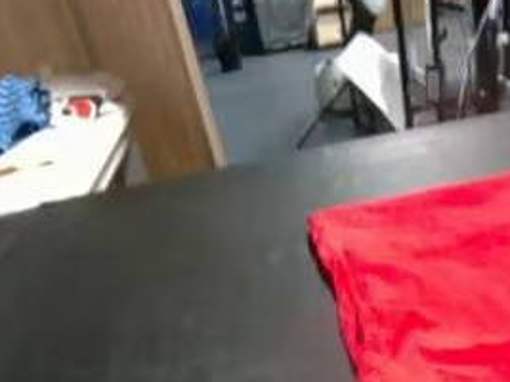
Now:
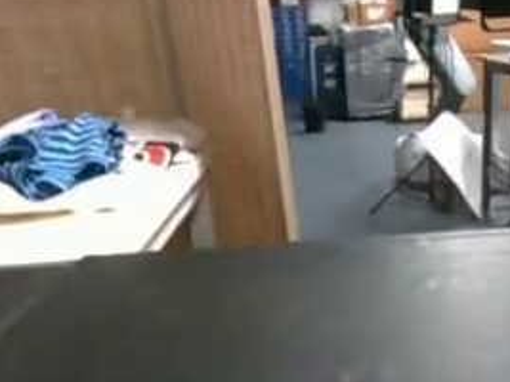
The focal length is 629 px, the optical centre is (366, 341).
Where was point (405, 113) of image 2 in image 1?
[321, 40]
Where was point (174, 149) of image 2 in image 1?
[98, 101]
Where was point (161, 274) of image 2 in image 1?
[113, 209]
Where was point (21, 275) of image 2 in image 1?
out of view
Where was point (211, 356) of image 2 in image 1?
[166, 258]
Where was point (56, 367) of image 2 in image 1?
[44, 284]
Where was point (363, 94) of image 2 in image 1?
[276, 24]
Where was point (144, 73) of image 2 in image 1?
[51, 29]
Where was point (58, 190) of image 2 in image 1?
out of view
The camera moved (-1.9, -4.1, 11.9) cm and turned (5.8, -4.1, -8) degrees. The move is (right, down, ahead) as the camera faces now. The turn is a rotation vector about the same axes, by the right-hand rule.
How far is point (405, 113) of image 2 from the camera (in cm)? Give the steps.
Match in image 1: (321, 40)
Lens distortion: small
Without the rotation = (321, 40) rotated by (-5.8, 4.1, 8) degrees = (403, 115)
Disparity in x = 403 − 405 = -2 px, too small to triangulate
Estimated depth ≈ 582.0 cm
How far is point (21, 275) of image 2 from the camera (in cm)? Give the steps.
Match in image 1: out of view, so can't triangulate
Estimated depth ≈ 51.8 cm
